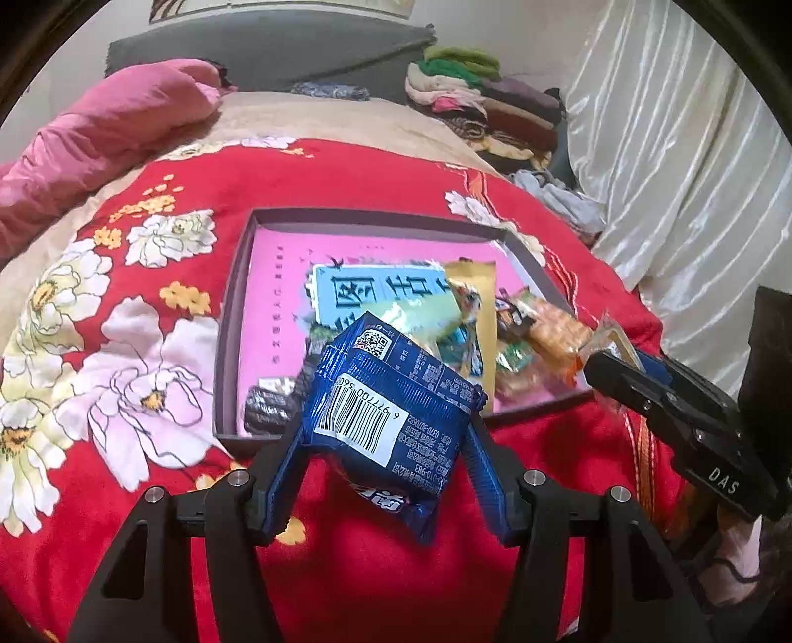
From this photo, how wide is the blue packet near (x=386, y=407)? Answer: 57mm.
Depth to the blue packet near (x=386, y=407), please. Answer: 98mm.
